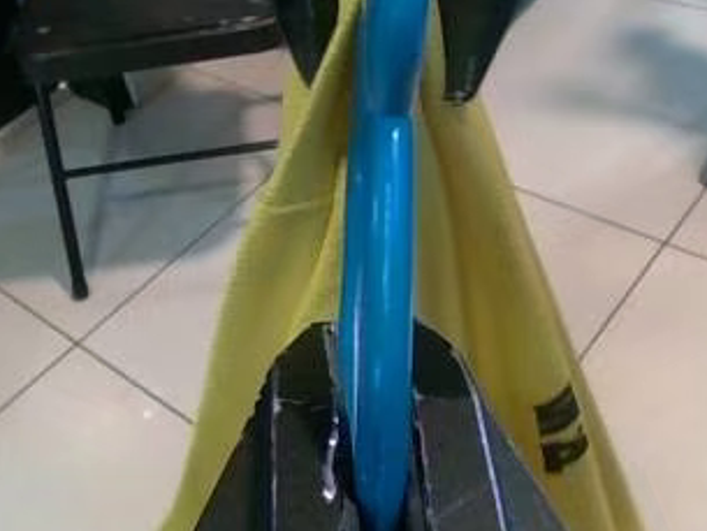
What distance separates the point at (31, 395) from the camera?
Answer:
103.7cm
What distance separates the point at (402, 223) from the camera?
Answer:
8.2cm
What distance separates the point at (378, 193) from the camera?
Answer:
8.2cm
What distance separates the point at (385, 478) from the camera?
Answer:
7.7cm
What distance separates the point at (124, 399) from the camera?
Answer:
102.7cm
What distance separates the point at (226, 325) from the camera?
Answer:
12.7cm
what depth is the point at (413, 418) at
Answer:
8.3cm
